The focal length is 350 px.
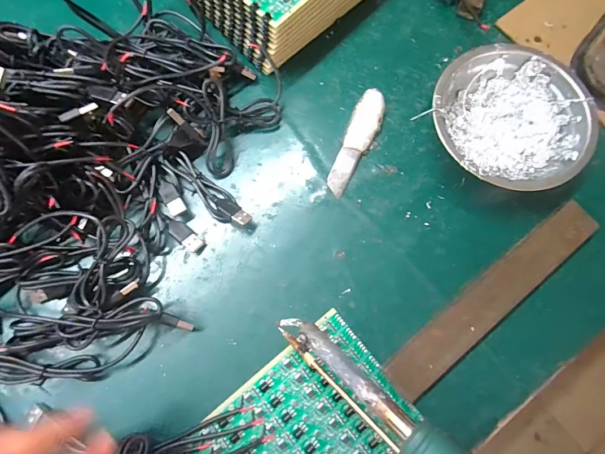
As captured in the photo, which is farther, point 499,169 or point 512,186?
point 499,169

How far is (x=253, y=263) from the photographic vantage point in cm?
28.9

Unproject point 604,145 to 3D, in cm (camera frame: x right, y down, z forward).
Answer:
(26.5, -7.1, 29.6)

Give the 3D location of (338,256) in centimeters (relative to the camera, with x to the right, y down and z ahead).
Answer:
(3.0, 2.5, 28.6)

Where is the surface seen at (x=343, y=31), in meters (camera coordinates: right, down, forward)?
(0.041, -0.191, 0.336)

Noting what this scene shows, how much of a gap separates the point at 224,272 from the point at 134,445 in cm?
13.2

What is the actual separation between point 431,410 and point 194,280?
207 millimetres

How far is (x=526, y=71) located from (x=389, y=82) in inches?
4.50

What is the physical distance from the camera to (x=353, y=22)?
338mm

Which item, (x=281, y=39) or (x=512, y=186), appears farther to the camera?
(x=281, y=39)

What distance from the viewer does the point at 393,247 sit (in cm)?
28.6

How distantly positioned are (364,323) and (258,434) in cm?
11.3

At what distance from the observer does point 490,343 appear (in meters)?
0.267

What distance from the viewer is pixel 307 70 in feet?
1.075

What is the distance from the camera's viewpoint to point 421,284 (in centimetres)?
28.0

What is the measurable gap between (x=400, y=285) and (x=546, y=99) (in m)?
0.204

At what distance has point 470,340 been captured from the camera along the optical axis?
0.254 m

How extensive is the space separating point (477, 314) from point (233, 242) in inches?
7.86

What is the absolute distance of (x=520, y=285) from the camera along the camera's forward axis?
0.857 feet

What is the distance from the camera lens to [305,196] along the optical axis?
11.72 inches

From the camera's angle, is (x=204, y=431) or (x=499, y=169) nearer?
(x=204, y=431)
